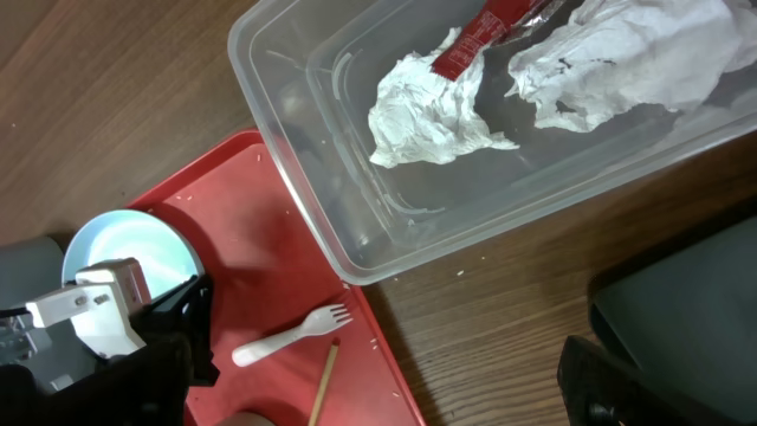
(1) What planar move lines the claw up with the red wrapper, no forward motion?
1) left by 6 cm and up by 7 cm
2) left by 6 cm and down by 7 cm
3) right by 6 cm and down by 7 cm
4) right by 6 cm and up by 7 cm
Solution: 4)
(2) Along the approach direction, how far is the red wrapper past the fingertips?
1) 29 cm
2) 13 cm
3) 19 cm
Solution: 3)
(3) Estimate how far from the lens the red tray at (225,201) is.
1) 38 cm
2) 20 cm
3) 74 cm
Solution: 1)
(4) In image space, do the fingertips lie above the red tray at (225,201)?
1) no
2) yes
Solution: 1)
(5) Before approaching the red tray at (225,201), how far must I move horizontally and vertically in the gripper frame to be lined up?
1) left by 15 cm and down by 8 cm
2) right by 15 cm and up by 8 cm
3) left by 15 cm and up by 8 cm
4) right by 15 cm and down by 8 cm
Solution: 1)
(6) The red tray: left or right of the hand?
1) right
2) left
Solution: 2)
